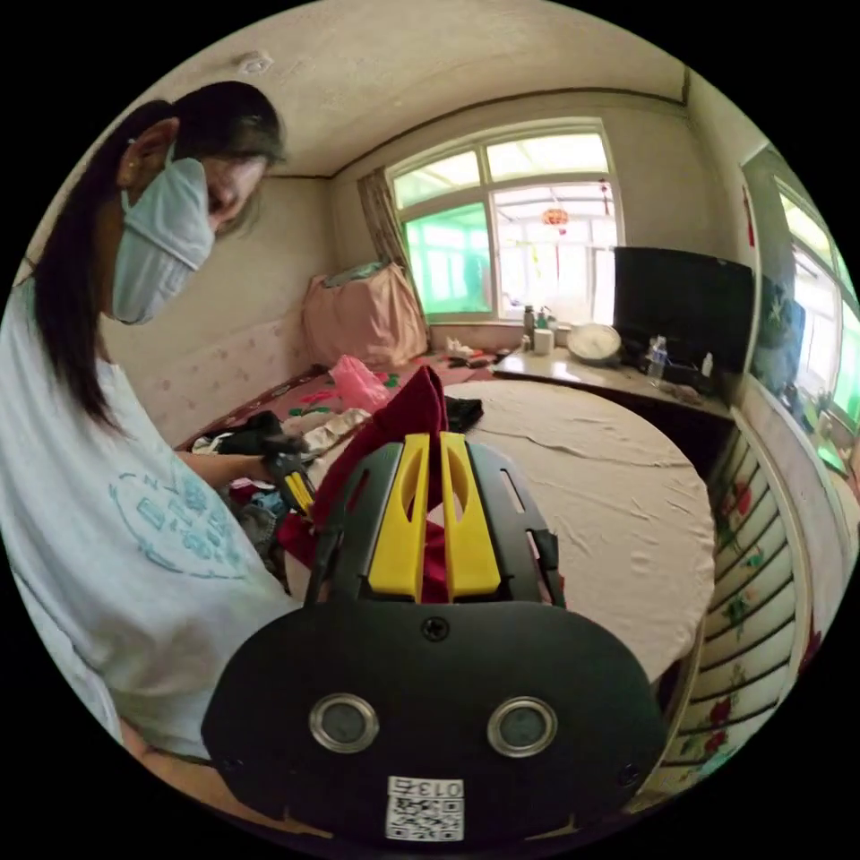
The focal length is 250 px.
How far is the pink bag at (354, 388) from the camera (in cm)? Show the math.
Actual span ≈ 21.0 cm
Edges: (341, 402), (371, 372)
Span in the image = √((371 − 341)² + (402 − 372)²) = 42 px
Distance from the camera = focal length × actual span ÷ span in the image = 250 × 21.0 ÷ 42 = 125.0 cm
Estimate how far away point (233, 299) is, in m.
1.48
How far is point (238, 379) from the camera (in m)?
1.74
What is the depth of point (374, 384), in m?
1.20
